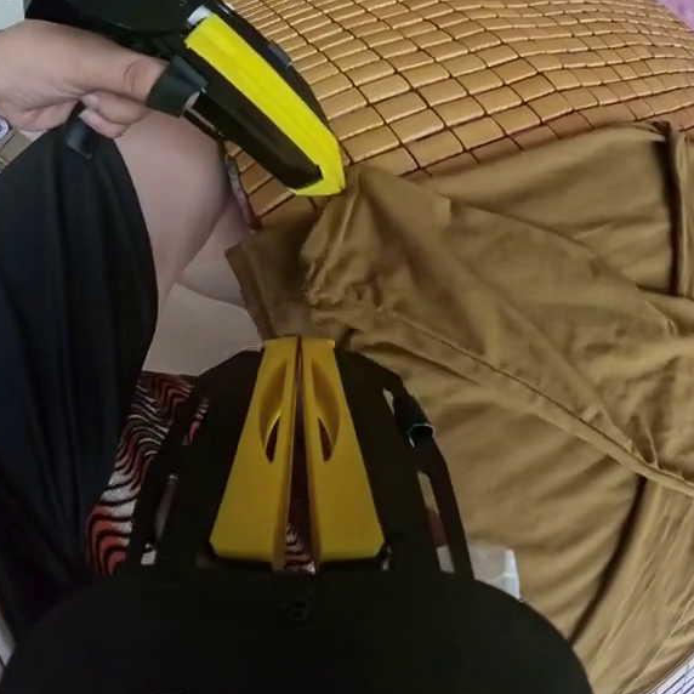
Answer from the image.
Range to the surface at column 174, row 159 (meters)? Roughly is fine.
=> Approx. 0.20 m.
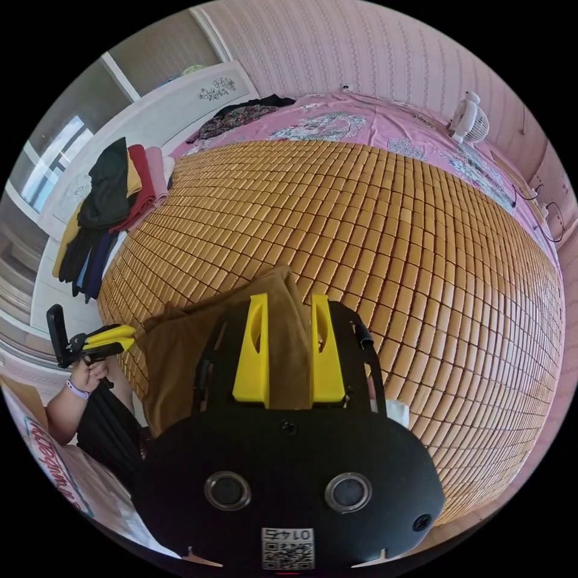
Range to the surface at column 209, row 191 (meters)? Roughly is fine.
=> Approx. 0.35 m.
